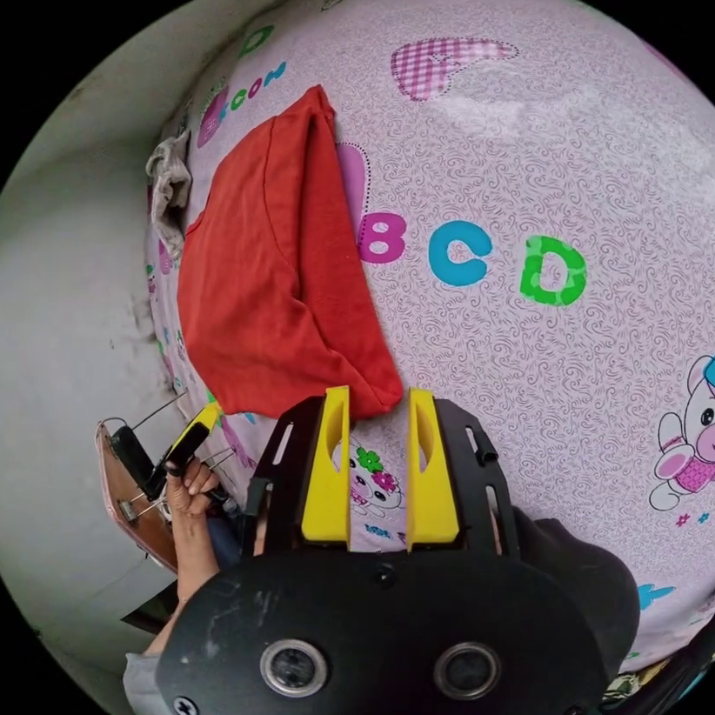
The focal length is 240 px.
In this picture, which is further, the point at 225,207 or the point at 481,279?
the point at 225,207

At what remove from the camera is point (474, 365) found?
144 mm

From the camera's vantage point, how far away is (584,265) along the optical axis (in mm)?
88

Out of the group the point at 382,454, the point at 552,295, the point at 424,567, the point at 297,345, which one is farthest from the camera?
the point at 382,454

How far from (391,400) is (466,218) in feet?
0.439

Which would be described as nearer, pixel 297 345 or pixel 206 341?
pixel 297 345

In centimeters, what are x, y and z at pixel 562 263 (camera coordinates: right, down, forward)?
(10.8, -5.4, 9.7)

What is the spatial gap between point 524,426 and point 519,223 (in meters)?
0.125

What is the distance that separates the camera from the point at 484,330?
0.442 feet

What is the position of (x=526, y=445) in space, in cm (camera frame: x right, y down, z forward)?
(11.4, 5.8, 13.2)

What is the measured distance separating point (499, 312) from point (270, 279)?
151 millimetres

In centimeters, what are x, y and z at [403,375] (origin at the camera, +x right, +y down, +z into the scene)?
(3.4, 1.3, 18.1)

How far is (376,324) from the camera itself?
0.177 metres

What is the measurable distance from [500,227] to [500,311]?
0.050 meters

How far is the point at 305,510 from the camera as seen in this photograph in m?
0.061

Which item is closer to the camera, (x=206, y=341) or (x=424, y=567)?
(x=424, y=567)

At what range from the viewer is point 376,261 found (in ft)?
0.552

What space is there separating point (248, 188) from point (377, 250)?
11.5 cm

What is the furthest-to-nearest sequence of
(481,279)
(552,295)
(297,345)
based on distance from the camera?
(297,345)
(481,279)
(552,295)

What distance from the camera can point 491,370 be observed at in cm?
13.8

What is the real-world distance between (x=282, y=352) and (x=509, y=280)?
161mm

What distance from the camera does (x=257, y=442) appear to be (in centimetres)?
41.3

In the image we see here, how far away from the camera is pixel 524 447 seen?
5.22 inches
